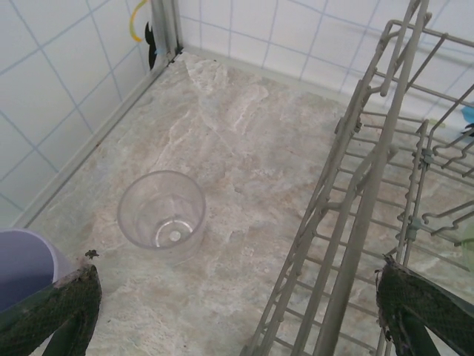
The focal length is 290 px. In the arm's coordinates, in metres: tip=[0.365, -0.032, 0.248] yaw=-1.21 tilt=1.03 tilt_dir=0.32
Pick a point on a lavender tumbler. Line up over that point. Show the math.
Lavender tumbler: pixel (26, 263)
Spot straight below the gripper: (224, 332)
Gap right in the image: about -0.182 m
Gap up in the image: about 0.050 m
Image right, in the arm's axes = (cos(yaw), sin(yaw)) = (cos(-1.21), sin(-1.21)) = (0.353, -0.936)
Image up, in the arm's axes = (-sin(yaw), cos(yaw)) = (0.936, 0.353)
Move = gap right * image right + gap up * image up = -0.182 * (0.353, -0.936) + 0.050 * (0.936, 0.353) = (-0.017, 0.188) m
Target = tip + move = (0.365, -0.032) + (-0.017, 0.188) = (0.348, 0.156) m
Length of the move = sqrt((-0.017)^2 + 0.188^2) = 0.189 m
Already lined up (within 0.02 m)? 0.189 >= 0.02, so no
